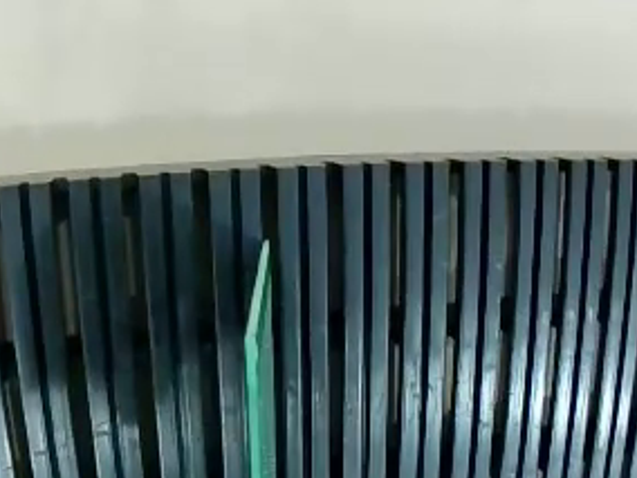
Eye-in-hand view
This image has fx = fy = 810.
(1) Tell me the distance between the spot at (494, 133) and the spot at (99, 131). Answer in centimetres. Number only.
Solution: 10.8
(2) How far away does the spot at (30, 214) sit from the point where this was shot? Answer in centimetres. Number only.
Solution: 17.4
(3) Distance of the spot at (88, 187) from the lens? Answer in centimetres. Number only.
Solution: 17.4
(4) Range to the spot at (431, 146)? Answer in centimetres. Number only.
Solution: 21.8
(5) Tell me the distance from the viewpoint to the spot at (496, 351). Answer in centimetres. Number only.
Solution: 21.0
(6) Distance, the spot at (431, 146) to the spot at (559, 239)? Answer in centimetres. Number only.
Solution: 4.3
